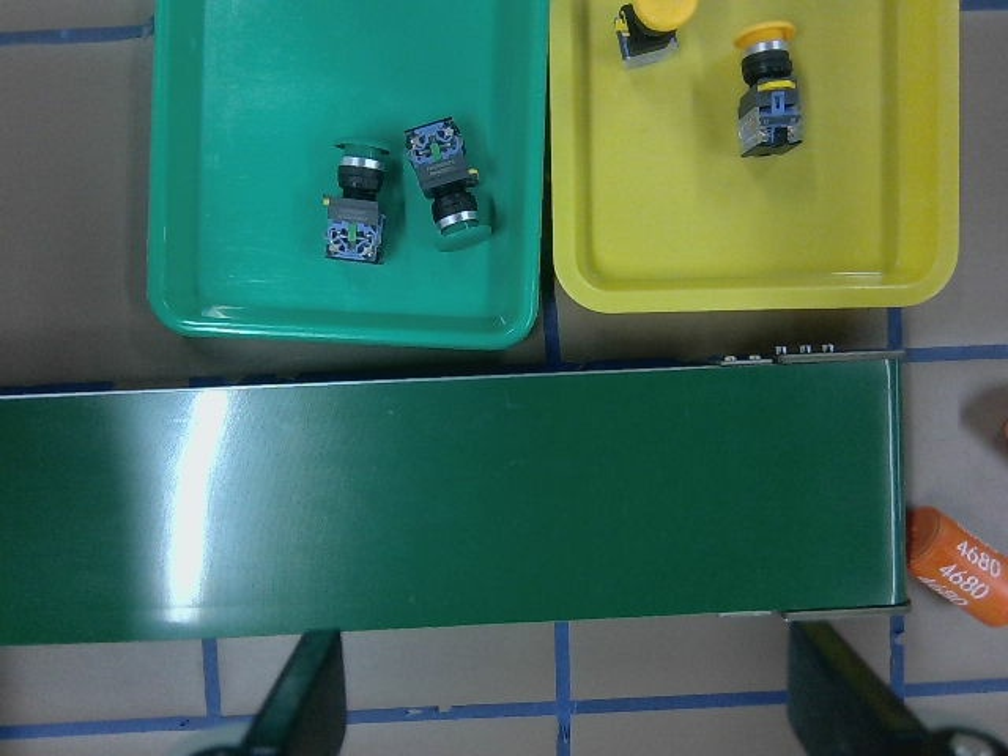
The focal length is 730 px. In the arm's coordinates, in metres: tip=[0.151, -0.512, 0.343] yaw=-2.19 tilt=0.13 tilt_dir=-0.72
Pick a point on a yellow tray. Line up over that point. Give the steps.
Yellow tray: pixel (670, 224)
Where the gripper would land: (523, 482)
Gap right in the image ≈ 0.104 m
Gap up in the image ≈ 0.165 m
Image right, in the arm's axes = (cos(yaw), sin(yaw)) = (cos(-2.19), sin(-2.19)) = (-0.580, -0.814)
Image up, in the arm's axes = (-sin(yaw), cos(yaw)) = (0.814, -0.580)
Move = gap right × image right + gap up × image up = 0.104 × (-0.580, -0.814) + 0.165 × (0.814, -0.580) = (0.074, -0.180) m
New position = tip + move = (0.151, -0.512) + (0.074, -0.180) = (0.225, -0.692) m
Distance to move = √(0.074² + (-0.180)²) = 0.195 m
Lined up before moving (within 0.02 m)? 0.195 ≥ 0.02, so no
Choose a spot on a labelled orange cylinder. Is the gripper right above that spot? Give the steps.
Labelled orange cylinder: pixel (953, 563)
Where the gripper would land: (523, 482)
Gap right in the image ≈ 0.282 m
Gap up in the image ≈ -0.065 m
Image right, in the arm's axes = (cos(yaw), sin(yaw)) = (cos(-2.19), sin(-2.19)) = (-0.580, -0.814)
Image up, in the arm's axes = (-sin(yaw), cos(yaw)) = (0.814, -0.580)
Move = gap right × image right + gap up × image up = 0.282 × (-0.580, -0.814) + (-0.065) × (0.814, -0.580) = (-0.216, -0.192) m
New position = tip + move = (0.151, -0.512) + (-0.216, -0.192) = (-0.065, -0.704) m
Distance to move = √((-0.216)² + (-0.192)²) = 0.289 m
Lined up (within 0.02 m)? 0.289 ≥ 0.02, so no
